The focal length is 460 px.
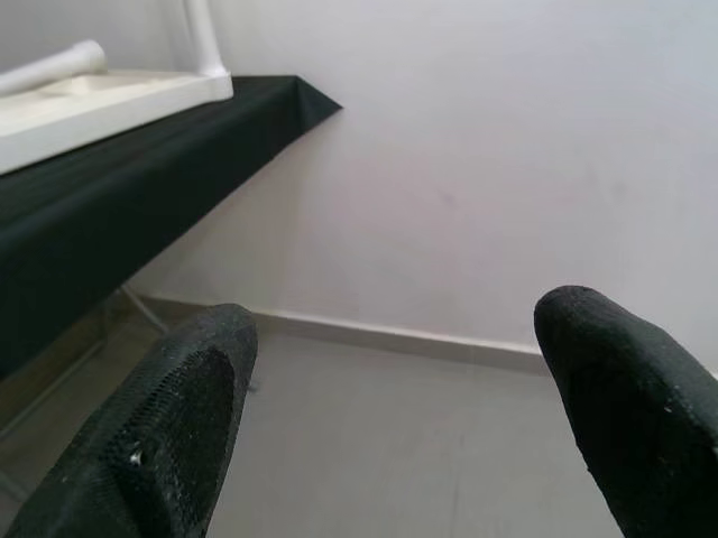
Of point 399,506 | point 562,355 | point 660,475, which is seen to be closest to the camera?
point 660,475

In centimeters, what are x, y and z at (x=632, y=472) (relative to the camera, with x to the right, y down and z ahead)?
(4.2, 3.2, 7.0)

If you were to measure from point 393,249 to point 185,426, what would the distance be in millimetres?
913

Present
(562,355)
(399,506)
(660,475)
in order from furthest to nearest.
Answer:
1. (399,506)
2. (562,355)
3. (660,475)

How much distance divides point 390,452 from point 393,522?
129 millimetres

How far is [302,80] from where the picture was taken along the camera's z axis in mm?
835

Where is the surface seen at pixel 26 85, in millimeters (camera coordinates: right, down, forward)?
(-536, -287, 729)

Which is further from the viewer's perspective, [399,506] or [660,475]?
[399,506]

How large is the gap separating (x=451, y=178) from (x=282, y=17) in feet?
1.35

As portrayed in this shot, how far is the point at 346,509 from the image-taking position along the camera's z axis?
830mm

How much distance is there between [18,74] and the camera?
0.74 m

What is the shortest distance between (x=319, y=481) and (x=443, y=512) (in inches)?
9.35

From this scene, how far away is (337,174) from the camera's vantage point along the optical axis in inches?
35.98

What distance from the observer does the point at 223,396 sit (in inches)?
3.24

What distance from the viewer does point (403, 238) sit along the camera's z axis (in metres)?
0.95

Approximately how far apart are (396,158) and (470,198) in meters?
0.16

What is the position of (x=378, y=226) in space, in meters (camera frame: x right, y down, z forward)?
(0.040, -0.077, 0.955)

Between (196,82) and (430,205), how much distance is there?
0.47m

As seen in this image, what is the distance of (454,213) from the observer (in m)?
0.89

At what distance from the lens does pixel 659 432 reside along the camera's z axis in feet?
0.21

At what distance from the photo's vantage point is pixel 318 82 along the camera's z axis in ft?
2.71

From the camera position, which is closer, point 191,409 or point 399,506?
point 191,409

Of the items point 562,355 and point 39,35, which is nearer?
point 562,355
